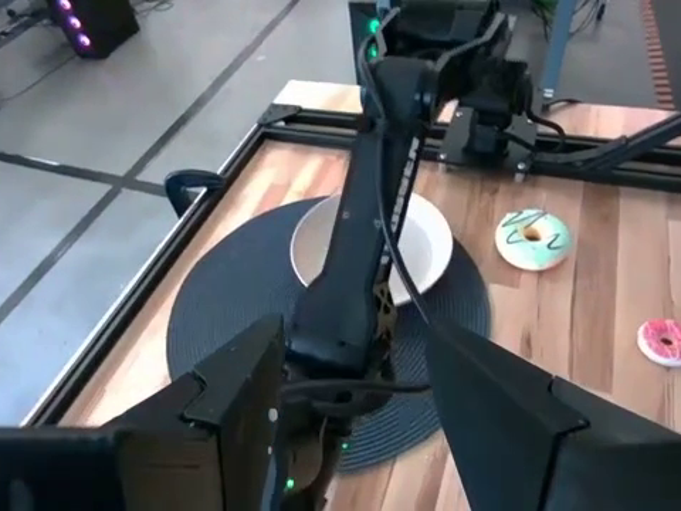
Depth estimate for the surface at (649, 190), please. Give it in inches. About 24.7 inches from the camera.
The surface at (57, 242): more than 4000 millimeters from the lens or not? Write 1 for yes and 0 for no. 0
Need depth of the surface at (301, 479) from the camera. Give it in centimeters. Close to 25.1 centimeters.
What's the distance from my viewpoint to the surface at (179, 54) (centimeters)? I'd estimate 305.6 centimeters.
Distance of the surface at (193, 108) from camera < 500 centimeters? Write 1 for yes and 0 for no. 1
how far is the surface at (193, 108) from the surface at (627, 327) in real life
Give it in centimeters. Around 252.9 centimeters, point to point.
